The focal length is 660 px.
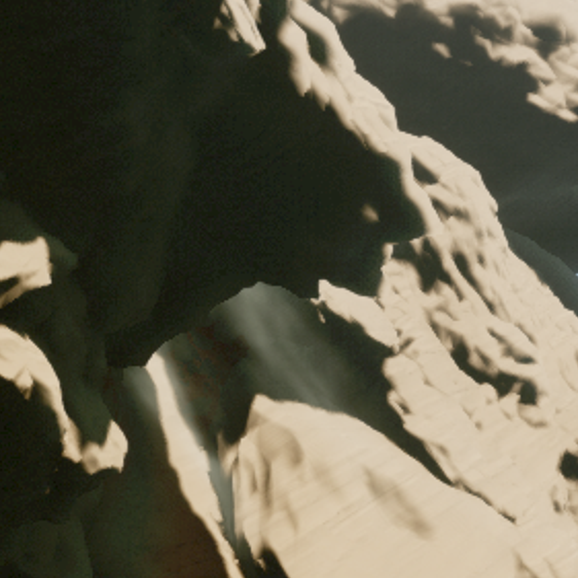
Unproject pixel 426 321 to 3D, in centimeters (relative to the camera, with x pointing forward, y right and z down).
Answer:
(4894, 980, 246)

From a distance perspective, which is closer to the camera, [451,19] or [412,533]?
[412,533]

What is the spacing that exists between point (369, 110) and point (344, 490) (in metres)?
18.7

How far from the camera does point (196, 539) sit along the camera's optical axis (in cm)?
3230

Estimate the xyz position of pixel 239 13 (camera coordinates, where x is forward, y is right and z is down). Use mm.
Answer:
(19764, -1548, -8167)

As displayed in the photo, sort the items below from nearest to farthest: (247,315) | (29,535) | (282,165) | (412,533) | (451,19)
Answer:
1. (29,535)
2. (282,165)
3. (412,533)
4. (247,315)
5. (451,19)

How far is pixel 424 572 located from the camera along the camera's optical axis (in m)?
30.9

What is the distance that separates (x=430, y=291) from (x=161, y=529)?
2789cm

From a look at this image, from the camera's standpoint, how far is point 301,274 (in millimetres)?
27860

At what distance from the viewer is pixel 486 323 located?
164 feet

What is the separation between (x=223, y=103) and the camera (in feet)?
79.3

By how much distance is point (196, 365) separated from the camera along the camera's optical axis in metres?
43.7

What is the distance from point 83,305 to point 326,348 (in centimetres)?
2909

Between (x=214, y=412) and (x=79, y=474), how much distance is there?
24639mm

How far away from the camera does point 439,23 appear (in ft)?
228

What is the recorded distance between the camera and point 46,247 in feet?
50.8

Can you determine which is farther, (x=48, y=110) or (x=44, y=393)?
(x=48, y=110)

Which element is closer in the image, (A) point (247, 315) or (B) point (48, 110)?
(B) point (48, 110)

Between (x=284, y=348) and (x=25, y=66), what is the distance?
3615cm

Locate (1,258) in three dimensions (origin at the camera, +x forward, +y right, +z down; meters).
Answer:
(14.01, -6.38, -0.67)

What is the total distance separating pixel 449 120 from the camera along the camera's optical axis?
69.9 m

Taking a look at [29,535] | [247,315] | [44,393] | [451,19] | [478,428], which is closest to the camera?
[44,393]

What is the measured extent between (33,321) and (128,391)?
20562 millimetres
